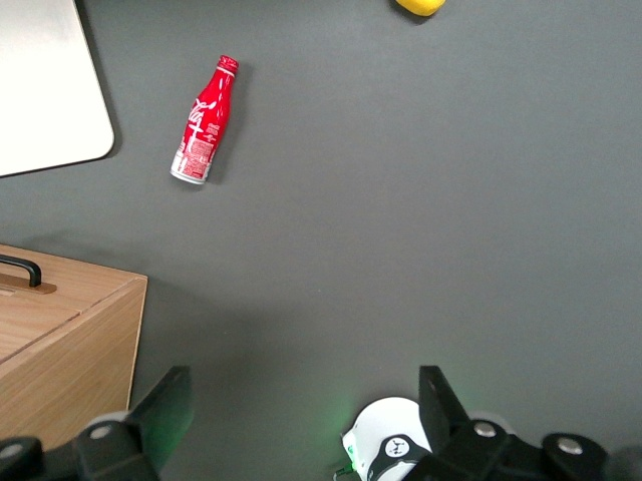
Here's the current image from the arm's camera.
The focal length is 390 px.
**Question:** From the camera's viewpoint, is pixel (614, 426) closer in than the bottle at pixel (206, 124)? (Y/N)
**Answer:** N.

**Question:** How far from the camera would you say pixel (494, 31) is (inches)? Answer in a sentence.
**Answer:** Seen from the camera, pixel (494, 31) lies at a depth of 23.2 in.

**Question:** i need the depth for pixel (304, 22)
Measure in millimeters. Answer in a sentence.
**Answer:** Along the camera's viewing axis, pixel (304, 22) is 576 mm out.

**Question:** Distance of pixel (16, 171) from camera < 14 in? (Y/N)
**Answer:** N.

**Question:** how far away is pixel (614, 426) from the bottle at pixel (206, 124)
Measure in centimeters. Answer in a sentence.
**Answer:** Measured in 3D, the distance from the bottle at pixel (206, 124) to pixel (614, 426) is 91.2 cm.

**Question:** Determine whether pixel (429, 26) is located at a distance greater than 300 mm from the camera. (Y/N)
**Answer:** Y.

